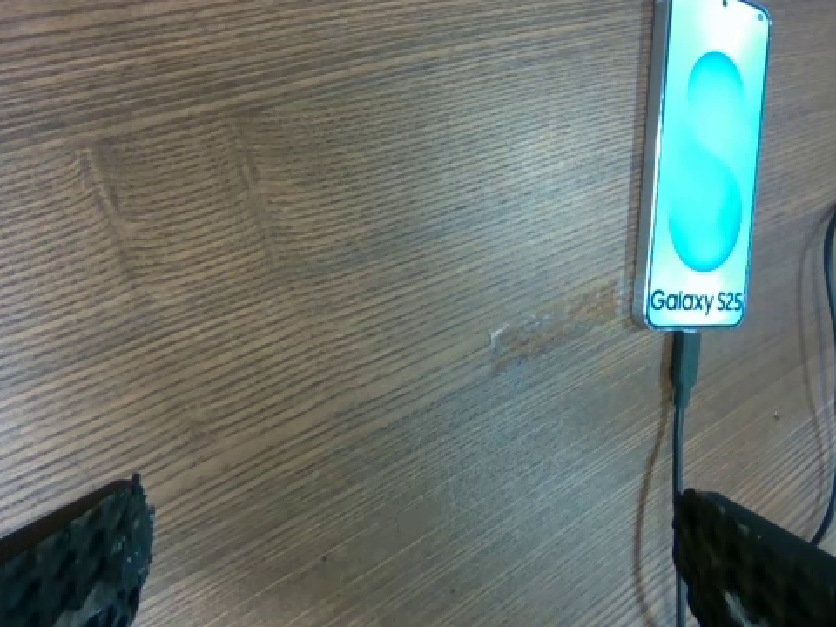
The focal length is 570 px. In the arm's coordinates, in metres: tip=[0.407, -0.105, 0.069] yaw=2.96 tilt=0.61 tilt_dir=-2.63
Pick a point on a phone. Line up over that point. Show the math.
Phone: pixel (711, 37)
Where the gripper would land: (288, 409)
Offset right in the picture ≈ 0.176 m
Offset up in the picture ≈ 0.139 m
Picture right, in the arm's axes = (cos(yaw), sin(yaw)) = (cos(2.96), sin(2.96)) = (-0.984, 0.181)
Picture up, in the arm's axes = (-sin(yaw), cos(yaw)) = (-0.181, -0.984)
Move = offset right × picture right + offset up × picture up = 0.176 × (-0.984, 0.181) + 0.139 × (-0.181, -0.984) = (-0.198, -0.105) m
Target = tip + move = (0.407, -0.105) + (-0.198, -0.105) = (0.209, -0.210) m
Length of the move = √((-0.198)² + (-0.105)²) = 0.224 m
Lined up to begin with (within 0.02 m)? 0.224 ≥ 0.02, so no
